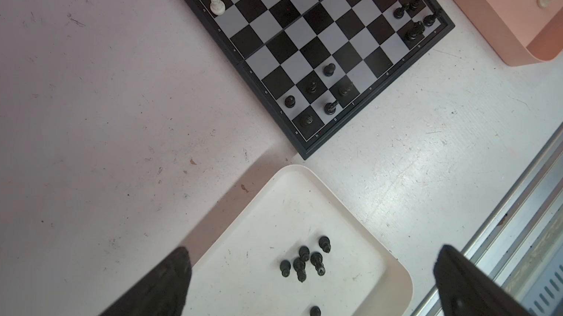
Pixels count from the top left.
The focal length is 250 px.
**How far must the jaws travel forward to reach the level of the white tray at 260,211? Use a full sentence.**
For the fingertips to be even with the white tray at 260,211, the arm must advance 149 millimetres.

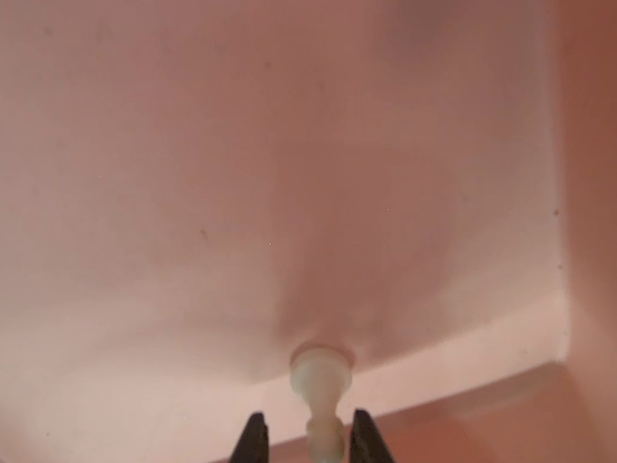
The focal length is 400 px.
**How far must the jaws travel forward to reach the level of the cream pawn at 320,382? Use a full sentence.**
For the fingertips to be even with the cream pawn at 320,382, the arm must advance 8 millimetres.

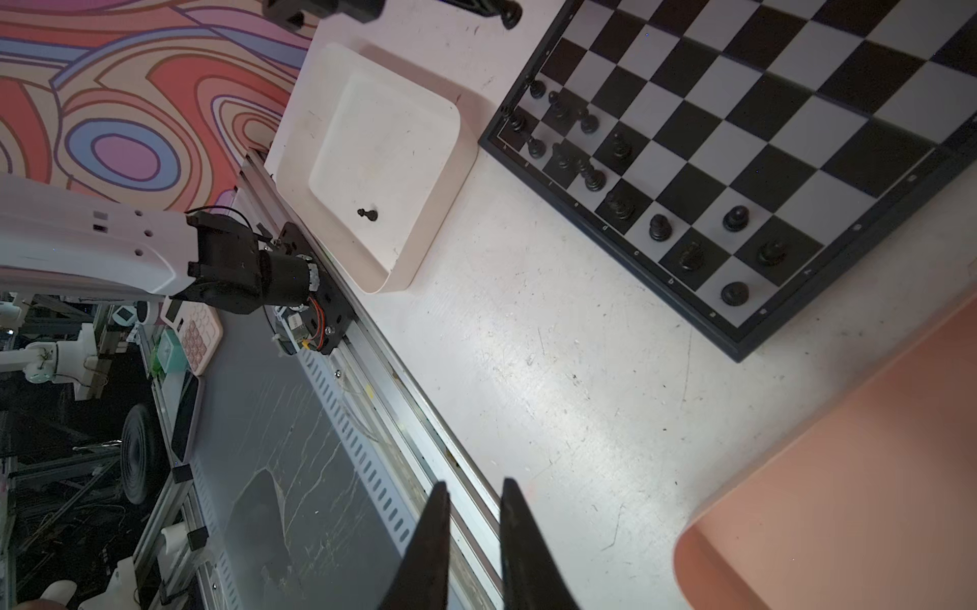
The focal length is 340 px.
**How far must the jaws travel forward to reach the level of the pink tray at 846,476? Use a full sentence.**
For the fingertips to be even with the pink tray at 846,476, the arm must advance 59 millimetres.

